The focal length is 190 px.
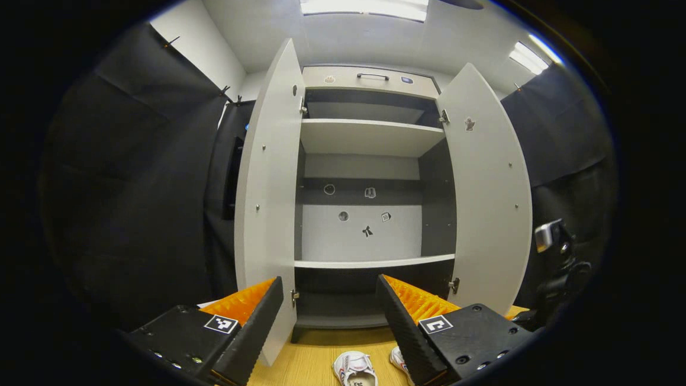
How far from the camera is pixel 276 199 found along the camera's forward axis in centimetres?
31.5

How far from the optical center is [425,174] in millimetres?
688

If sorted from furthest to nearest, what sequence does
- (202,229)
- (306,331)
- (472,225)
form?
1. (202,229)
2. (306,331)
3. (472,225)

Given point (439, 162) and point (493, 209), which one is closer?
point (493, 209)

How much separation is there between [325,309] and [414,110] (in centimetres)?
84.0

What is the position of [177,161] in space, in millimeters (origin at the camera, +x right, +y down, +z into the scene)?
(-709, -157, 568)

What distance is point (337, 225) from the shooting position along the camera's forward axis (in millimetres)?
704

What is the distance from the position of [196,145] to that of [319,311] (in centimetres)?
94.0

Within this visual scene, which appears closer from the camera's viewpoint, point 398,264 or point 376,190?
point 398,264

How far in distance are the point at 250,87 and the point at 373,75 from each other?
4.817ft

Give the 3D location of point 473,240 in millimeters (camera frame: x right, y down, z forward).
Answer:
(320, 128, 369)

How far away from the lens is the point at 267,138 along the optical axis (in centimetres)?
26.2

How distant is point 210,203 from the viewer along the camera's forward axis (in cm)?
74.3

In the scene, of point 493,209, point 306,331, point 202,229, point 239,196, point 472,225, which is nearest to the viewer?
point 239,196

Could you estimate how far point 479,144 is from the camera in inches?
13.85

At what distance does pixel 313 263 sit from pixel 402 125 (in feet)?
1.640

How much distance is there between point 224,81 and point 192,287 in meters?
1.737

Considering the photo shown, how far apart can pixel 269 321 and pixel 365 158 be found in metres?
0.710

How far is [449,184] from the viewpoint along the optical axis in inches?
20.02

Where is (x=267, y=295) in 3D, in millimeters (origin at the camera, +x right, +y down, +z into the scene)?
(-53, 83, 109)

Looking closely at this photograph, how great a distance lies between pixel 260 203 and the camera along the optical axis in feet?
0.805

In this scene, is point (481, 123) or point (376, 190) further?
point (376, 190)

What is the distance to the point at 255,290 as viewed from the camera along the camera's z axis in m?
0.113
